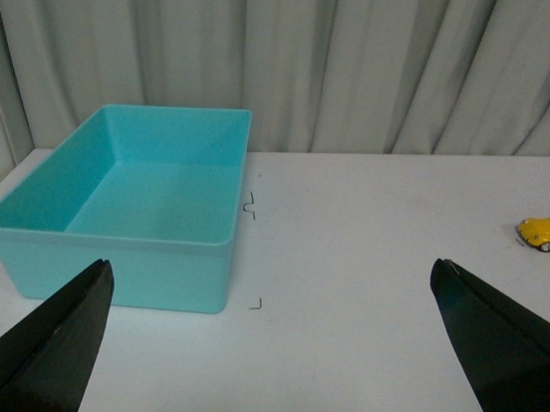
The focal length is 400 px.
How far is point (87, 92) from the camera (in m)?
0.62
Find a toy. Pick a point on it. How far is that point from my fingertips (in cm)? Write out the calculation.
Where the fingertips would meet: pixel (265, 262), depth ~ 10.2 cm
Toy: pixel (534, 231), depth ~ 50.1 cm
Ahead = object depth - fingertip depth = 50.1 - 10.2 = 39.9 cm
Right of the fingertips ~ 37.7 cm
Down from the fingertips ~ 4.5 cm
Total distance = sqrt(ahead**2 + right**2 + down**2) = sqrt(39.9**2 + 37.7**2 + 4.5**2) = 55.1 cm
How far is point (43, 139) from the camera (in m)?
0.66
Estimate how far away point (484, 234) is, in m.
0.53
